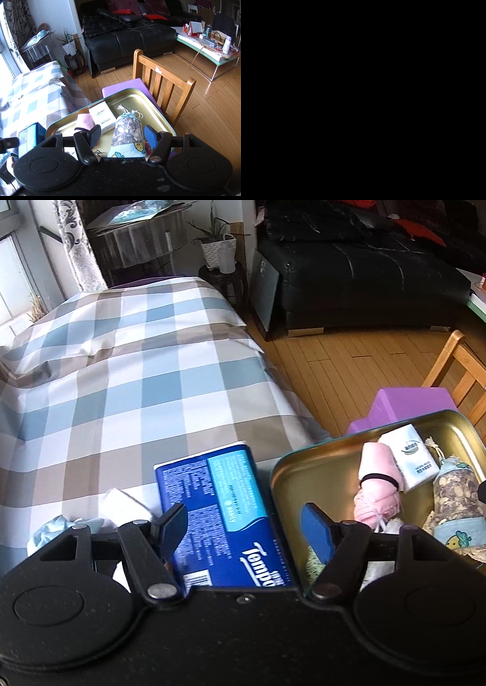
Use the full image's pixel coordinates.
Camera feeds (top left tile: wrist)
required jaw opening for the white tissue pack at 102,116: 4.9 cm
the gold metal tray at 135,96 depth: 31.8 cm
